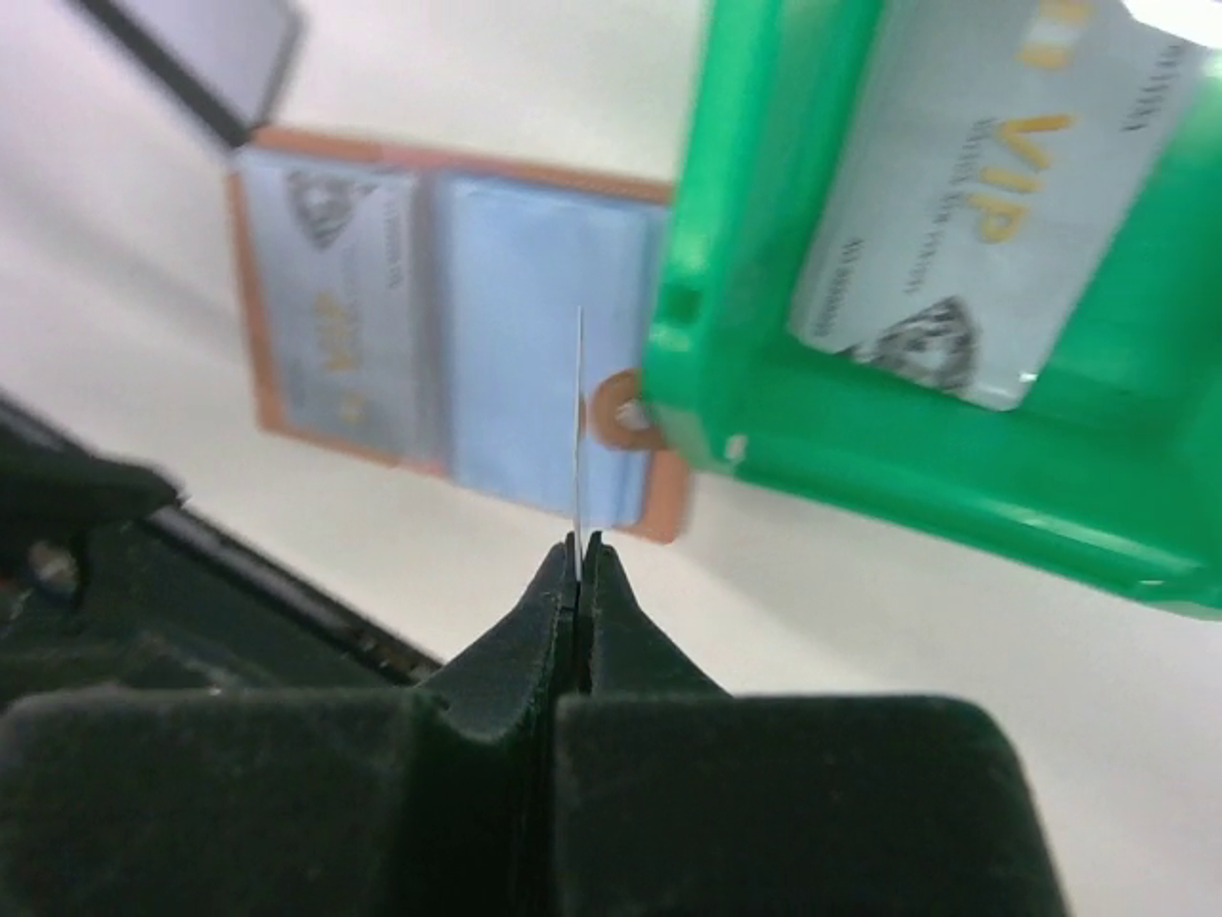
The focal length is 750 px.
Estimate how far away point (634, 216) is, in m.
0.185
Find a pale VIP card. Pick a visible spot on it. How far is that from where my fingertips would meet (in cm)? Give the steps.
Where the fingertips would meet: pixel (585, 562), depth ~ 14.9 cm
Pale VIP card: pixel (1016, 123), depth ~ 15.5 cm
Ahead = object depth - fingertip depth = 15.5 - 14.9 = 0.6 cm
Right of the fingertips ~ 9.0 cm
Down from the fingertips ~ -9.1 cm
Straight-line distance = sqrt(ahead**2 + right**2 + down**2) = sqrt(0.6**2 + 9.0**2 + (-9.1)**2) = 12.8 cm
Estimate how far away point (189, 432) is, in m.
0.298
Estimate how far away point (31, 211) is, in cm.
27.5
